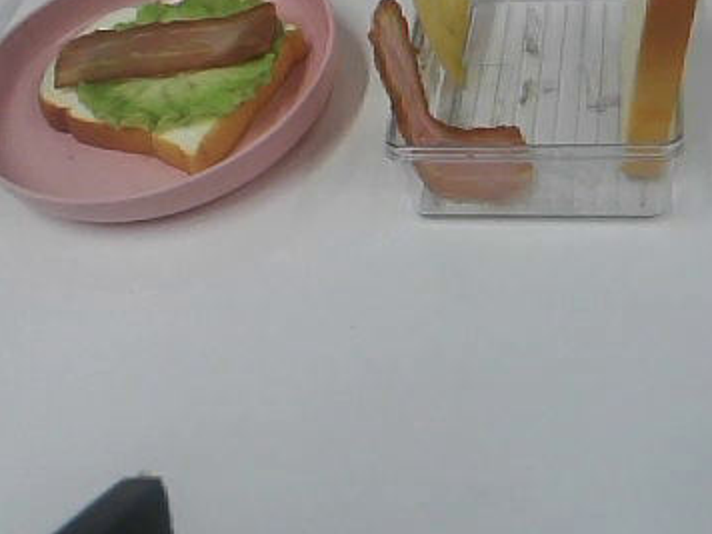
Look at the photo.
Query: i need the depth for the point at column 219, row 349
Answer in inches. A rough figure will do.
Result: 18 inches
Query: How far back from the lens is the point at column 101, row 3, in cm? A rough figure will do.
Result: 63 centimetres
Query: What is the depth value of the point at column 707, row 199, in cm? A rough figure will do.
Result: 46 centimetres
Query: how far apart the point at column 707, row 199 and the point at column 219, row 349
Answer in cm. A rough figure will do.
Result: 24 centimetres
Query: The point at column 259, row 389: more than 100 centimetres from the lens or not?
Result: no
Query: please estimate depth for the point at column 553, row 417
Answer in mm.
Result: 396 millimetres
